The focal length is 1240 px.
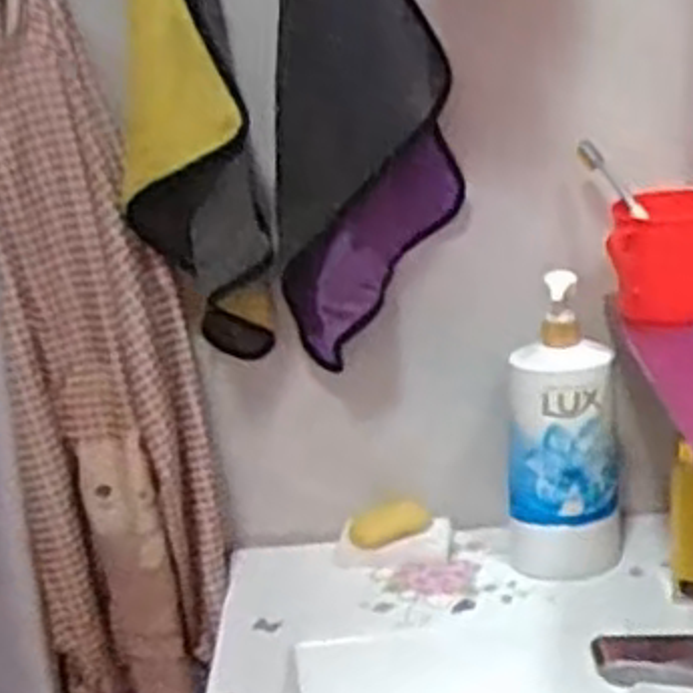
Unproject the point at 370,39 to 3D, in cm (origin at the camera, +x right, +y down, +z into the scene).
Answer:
(2.1, -24.6, 103.3)

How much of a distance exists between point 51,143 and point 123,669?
479 millimetres

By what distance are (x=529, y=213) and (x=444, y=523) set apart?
31.1 centimetres

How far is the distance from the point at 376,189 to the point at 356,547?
0.341 meters

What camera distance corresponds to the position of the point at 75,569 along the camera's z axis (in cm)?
113.4

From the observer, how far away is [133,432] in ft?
3.574

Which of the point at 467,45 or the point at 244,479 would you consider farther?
the point at 244,479

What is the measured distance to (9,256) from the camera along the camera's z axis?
3.521ft

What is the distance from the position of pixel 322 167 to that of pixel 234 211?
3.28 inches

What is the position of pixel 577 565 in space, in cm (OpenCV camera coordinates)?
(20.8, 19.7, 109.7)

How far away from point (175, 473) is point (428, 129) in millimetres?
372

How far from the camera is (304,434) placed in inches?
46.47

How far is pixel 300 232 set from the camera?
109.8 centimetres

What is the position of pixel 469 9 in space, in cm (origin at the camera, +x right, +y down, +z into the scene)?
(10.1, -27.4, 104.1)

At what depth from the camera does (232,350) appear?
113.2cm

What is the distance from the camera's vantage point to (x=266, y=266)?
109.8cm

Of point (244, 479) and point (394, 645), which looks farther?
point (244, 479)

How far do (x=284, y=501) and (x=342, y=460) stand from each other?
0.067 metres

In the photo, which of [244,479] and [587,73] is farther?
[244,479]

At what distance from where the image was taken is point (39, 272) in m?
1.072

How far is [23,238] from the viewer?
1.065 meters
